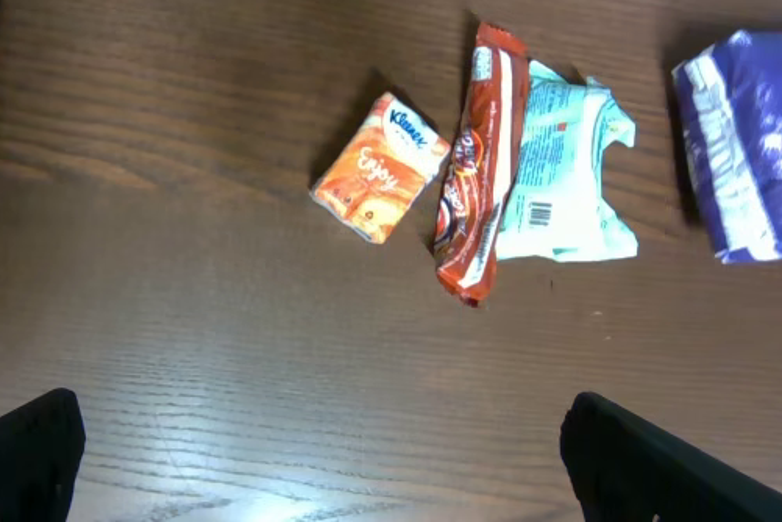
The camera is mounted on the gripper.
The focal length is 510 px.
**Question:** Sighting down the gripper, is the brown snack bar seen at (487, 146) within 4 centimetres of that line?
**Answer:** No.

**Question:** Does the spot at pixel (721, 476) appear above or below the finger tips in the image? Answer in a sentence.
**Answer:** In the image, the spot at pixel (721, 476) is below the finger tips.

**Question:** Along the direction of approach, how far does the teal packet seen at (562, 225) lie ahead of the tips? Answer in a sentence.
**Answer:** The remaining forward travel before the fingers are even with the teal packet seen at (562, 225) is 19.8 centimetres.

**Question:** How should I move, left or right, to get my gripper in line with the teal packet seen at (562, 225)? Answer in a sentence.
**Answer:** Compared with the jaws, the teal packet seen at (562, 225) is off to the right.

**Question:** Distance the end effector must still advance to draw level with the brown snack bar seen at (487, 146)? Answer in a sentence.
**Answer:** The forward distance from the fingertips along the approach axis to the brown snack bar seen at (487, 146) is 22.1 centimetres.

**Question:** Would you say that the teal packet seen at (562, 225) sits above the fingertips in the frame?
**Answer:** Yes.

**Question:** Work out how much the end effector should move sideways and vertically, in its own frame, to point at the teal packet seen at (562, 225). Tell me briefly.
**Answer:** It's 14.2 centimetres right and 4.9 centimetres down.

